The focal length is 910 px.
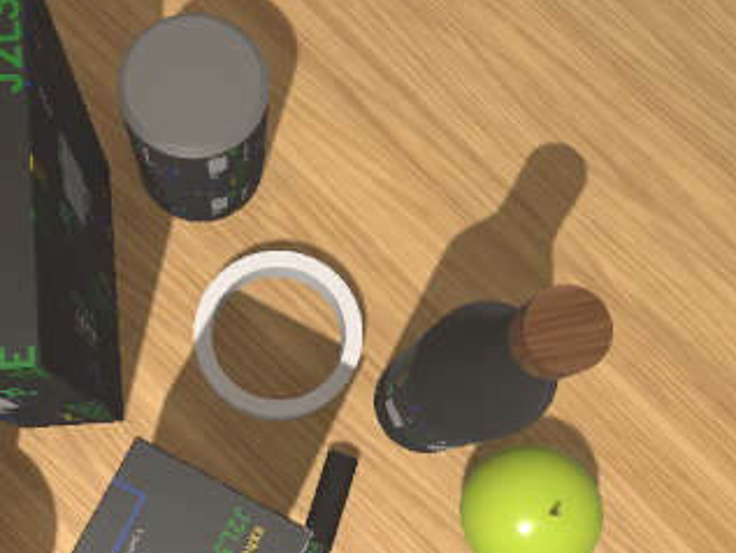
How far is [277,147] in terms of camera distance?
1.826ft

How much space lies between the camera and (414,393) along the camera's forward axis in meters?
0.416

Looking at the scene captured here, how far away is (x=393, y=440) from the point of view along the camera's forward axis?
0.520 metres

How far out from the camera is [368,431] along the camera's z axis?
0.523 metres

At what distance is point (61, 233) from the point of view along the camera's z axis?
352 mm

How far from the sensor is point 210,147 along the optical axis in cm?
43.6

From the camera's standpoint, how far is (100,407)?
42.5cm
